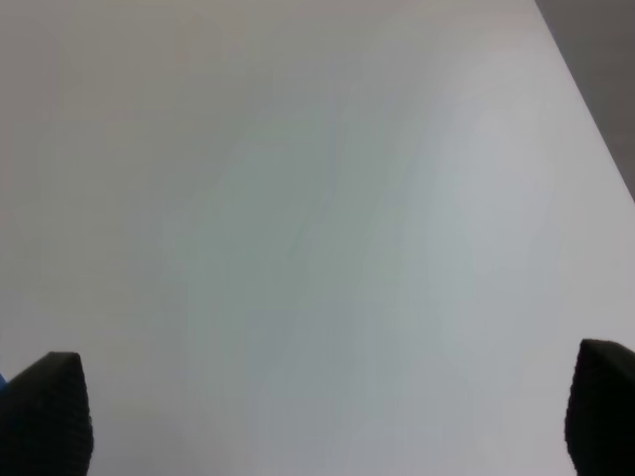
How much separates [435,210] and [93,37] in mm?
309

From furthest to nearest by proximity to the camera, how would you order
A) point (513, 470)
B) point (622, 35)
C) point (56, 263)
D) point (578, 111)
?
point (622, 35) > point (578, 111) > point (56, 263) > point (513, 470)

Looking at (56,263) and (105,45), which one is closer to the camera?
(56,263)

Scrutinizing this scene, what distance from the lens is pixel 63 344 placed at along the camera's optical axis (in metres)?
0.364

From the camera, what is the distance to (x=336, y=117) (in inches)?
18.82

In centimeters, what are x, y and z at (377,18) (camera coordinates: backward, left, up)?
(-54.9, -5.0, 18.2)

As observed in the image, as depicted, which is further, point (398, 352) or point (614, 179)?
point (614, 179)

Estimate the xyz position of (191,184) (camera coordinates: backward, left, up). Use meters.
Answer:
(-0.437, 0.084, 0.036)

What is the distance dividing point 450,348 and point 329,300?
74 mm

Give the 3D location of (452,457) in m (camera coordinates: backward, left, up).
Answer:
(-0.330, -0.068, -0.111)

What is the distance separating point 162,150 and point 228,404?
194mm

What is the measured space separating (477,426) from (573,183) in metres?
0.191

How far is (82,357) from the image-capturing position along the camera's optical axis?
36.0 centimetres

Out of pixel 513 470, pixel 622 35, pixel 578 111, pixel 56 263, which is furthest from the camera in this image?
pixel 622 35

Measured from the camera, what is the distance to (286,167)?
1.470 ft

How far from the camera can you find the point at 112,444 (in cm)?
33.1

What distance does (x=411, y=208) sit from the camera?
0.429 meters

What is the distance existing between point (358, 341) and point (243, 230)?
10.5cm

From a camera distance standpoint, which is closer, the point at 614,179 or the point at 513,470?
the point at 513,470

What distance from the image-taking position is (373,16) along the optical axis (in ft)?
1.807

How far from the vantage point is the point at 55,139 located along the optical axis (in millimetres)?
459

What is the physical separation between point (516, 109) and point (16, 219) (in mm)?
353

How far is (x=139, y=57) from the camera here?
51.4 centimetres
